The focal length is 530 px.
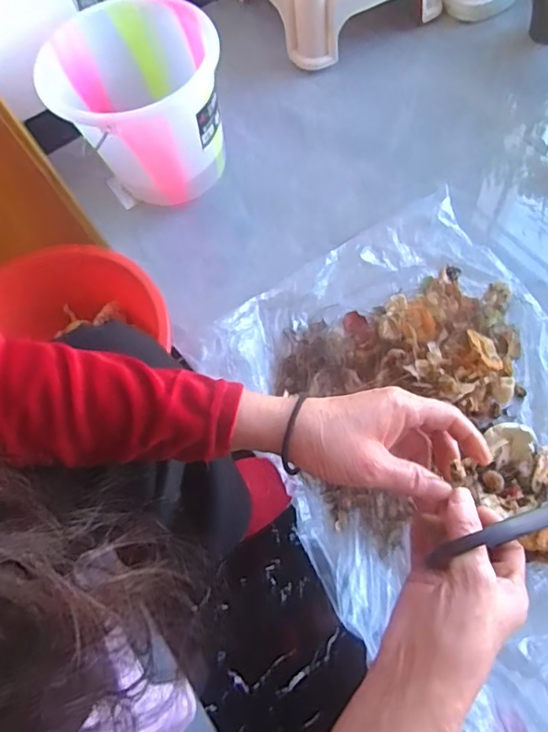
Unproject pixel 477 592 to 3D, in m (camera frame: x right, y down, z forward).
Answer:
(0.113, 0.124, 0.298)

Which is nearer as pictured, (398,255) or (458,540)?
(458,540)

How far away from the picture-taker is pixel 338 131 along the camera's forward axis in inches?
43.68

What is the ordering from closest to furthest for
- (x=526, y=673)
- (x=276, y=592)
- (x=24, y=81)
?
1. (x=526, y=673)
2. (x=276, y=592)
3. (x=24, y=81)

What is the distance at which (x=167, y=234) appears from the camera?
3.451 feet

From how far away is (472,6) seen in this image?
1133 mm

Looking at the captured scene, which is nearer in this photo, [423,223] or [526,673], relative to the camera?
[526,673]

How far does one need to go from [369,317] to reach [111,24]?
67.1cm

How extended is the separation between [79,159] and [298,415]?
3.442ft

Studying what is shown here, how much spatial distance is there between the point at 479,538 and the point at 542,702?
487 millimetres

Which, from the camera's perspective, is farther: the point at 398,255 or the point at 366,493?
the point at 398,255

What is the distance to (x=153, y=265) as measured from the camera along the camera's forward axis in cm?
103.3

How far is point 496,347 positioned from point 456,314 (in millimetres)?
83

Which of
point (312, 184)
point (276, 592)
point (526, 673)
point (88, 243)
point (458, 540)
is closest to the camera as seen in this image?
point (458, 540)

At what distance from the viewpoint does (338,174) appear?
106.9 centimetres

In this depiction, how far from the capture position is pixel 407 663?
1.000ft

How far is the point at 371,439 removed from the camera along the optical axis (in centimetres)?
33.9

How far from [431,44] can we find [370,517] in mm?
1078

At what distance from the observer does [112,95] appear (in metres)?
0.91

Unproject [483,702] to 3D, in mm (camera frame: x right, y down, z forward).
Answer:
(251, 397, 656)

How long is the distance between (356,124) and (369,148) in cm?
7.2

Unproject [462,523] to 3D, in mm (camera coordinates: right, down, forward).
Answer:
(116, 95, 327)

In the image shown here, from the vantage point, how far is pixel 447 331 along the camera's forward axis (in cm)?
84.5
